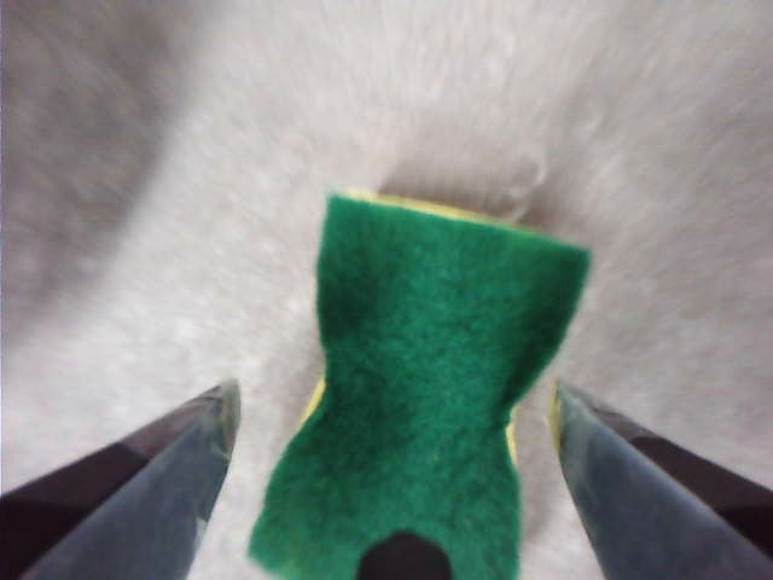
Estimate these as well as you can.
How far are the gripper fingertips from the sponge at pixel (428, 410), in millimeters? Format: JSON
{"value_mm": 10}
